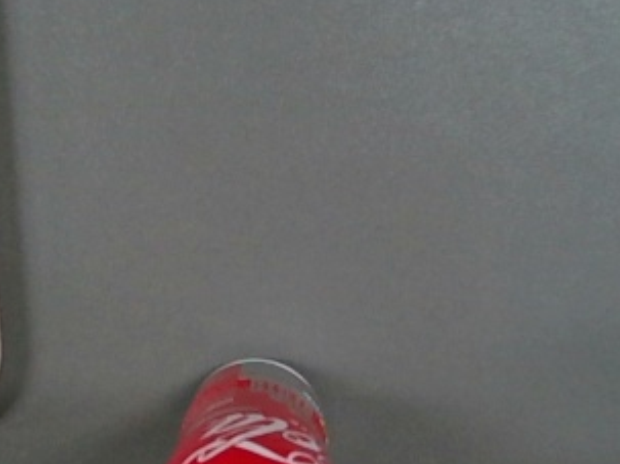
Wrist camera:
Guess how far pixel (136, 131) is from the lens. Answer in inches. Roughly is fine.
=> about 12 in
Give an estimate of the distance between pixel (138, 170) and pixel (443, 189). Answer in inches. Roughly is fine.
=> about 5 in
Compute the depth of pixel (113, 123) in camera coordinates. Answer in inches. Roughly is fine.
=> about 12 in
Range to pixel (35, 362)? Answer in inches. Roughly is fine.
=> about 12 in
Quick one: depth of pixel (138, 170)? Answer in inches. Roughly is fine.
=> about 12 in
